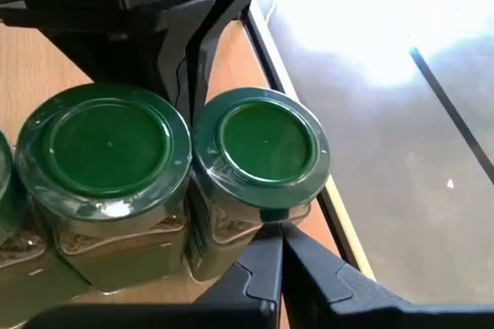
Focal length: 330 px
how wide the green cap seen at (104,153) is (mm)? 45 mm
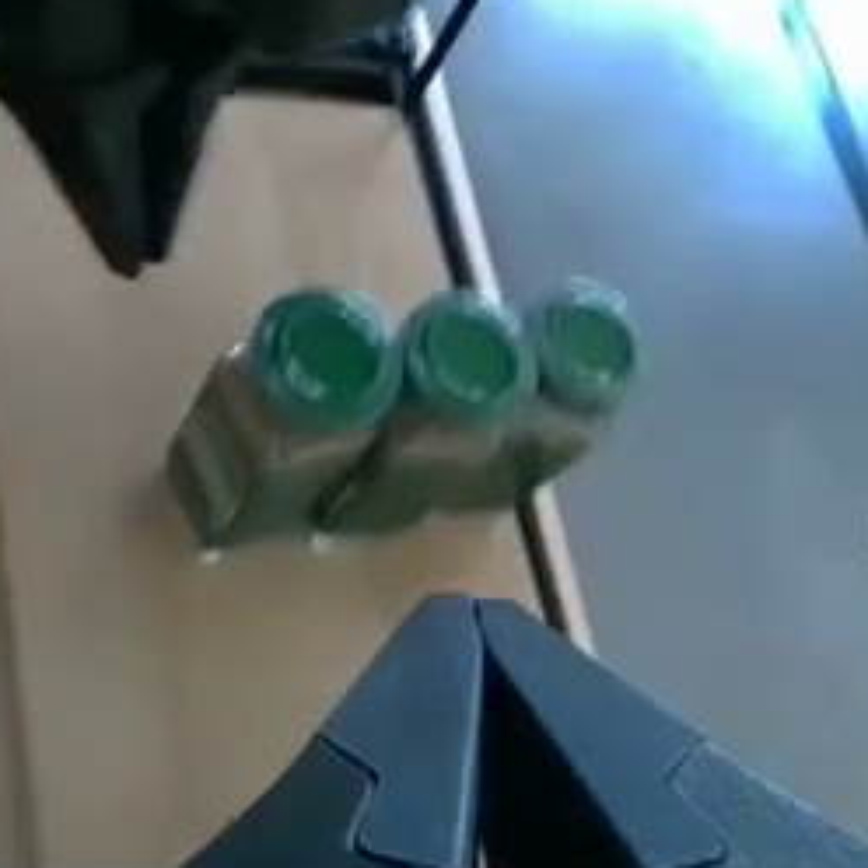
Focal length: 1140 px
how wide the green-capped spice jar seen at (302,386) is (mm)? 52 mm
